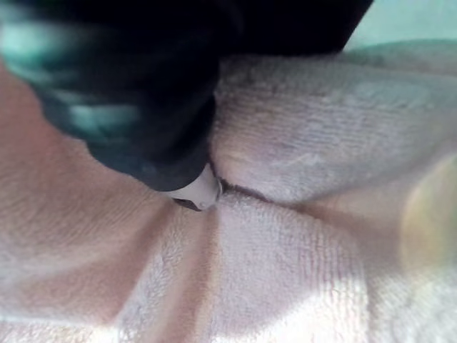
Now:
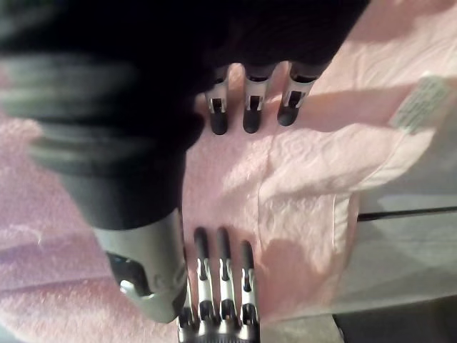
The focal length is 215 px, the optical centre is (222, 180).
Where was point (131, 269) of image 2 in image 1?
on the gripper
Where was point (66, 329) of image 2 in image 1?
out of view
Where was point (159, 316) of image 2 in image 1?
moved
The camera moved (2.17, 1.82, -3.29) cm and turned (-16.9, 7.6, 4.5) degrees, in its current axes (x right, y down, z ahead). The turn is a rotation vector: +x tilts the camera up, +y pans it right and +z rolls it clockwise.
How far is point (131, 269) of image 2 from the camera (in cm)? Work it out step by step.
In image 1: it moves with the camera, so can't triangulate
Estimated depth ≈ 7.2 cm
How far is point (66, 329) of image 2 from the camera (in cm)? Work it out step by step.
In image 1: out of view, so can't triangulate
Estimated depth ≈ 23.1 cm
